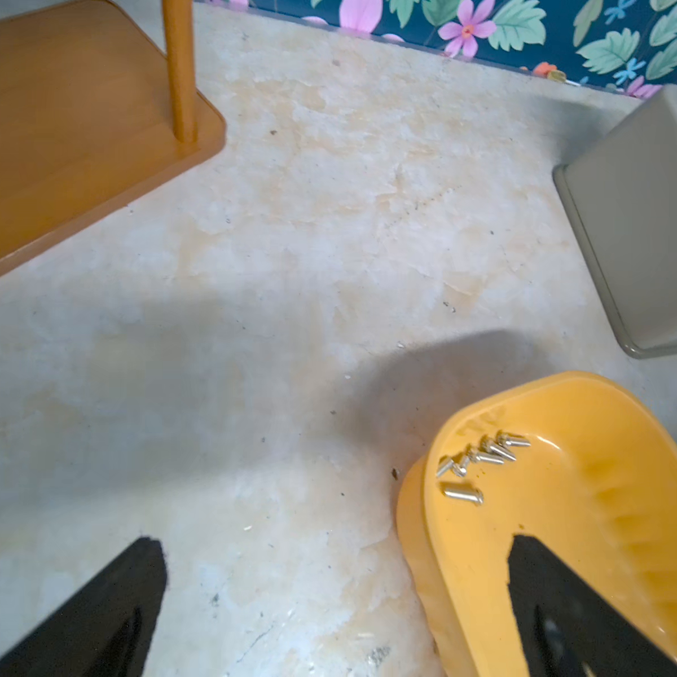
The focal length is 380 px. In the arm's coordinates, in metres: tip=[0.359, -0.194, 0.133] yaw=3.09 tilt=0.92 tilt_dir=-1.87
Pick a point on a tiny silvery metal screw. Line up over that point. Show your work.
Tiny silvery metal screw: pixel (510, 440)
Spot straight below the gripper: (281, 533)
Gap right in the picture: about 0.149 m
Gap up in the picture: about 0.051 m
Picture right, in the arm's axes = (cos(yaw), sin(yaw)) = (cos(3.09), sin(3.09)) = (-0.999, 0.052)
Picture up, in the arm's axes = (-sin(yaw), cos(yaw)) = (-0.052, -0.999)
Move = gap right * picture right + gap up * picture up = 0.149 * (-0.999, 0.052) + 0.051 * (-0.052, -0.999) = (-0.152, -0.043) m
New position = tip + move = (0.359, -0.194) + (-0.152, -0.043) = (0.207, -0.237) m
Length of the move = sqrt((-0.152)^2 + (-0.043)^2) = 0.158 m
Already lined up (within 0.02 m)? 0.158 >= 0.02, so no
